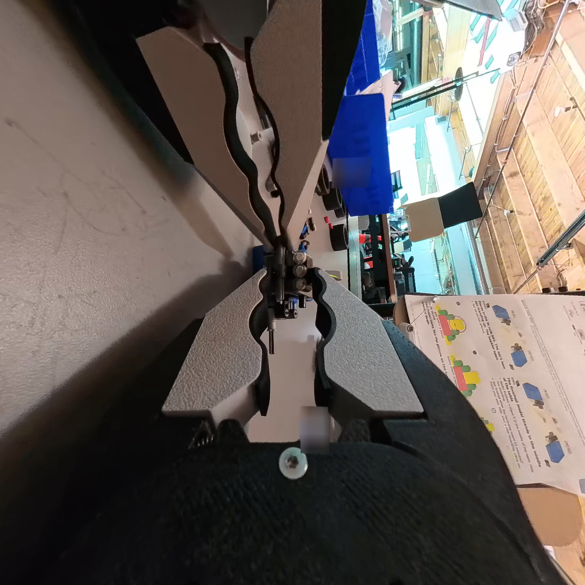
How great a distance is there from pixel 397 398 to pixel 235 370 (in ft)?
0.152

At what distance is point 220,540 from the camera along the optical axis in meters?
0.040

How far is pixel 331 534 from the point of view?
4.1 centimetres

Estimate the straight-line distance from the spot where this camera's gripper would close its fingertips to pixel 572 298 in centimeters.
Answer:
63.4

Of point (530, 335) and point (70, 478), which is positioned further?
point (530, 335)

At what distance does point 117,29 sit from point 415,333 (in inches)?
17.57

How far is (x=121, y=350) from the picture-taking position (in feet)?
0.300

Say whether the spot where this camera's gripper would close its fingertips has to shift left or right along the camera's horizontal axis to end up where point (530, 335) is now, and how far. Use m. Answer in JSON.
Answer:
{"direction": "right", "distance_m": 0.416}

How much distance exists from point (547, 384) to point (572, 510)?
165 millimetres

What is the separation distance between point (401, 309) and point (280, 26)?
16.48 inches

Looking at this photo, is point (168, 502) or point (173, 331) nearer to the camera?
point (168, 502)

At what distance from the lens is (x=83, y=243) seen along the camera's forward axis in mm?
84

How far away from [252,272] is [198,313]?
0.060 metres

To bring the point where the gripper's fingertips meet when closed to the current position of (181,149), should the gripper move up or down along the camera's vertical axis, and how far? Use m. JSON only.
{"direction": "up", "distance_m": 0.048}

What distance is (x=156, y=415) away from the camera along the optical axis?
6.2 centimetres

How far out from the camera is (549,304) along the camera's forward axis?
1.512 feet

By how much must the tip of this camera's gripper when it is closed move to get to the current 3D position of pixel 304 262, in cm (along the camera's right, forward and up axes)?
(0.7, -0.5, 0.4)

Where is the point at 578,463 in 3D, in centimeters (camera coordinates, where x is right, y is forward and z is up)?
(41.4, 35.5, -24.8)

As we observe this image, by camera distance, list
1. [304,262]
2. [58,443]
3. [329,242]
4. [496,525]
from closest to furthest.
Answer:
1. [496,525]
2. [58,443]
3. [304,262]
4. [329,242]

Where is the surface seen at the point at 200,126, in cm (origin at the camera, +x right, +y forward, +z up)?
(-3.7, 10.0, 6.8)

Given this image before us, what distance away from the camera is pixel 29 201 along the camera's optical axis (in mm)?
72

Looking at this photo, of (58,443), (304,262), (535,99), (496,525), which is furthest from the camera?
(535,99)

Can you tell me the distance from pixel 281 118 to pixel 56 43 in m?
0.078

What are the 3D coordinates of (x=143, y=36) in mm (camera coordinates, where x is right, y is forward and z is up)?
(-50, 83, 87)

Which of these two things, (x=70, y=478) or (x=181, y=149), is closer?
(x=70, y=478)

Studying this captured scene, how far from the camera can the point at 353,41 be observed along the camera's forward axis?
82 millimetres

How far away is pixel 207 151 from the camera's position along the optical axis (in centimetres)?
10.7
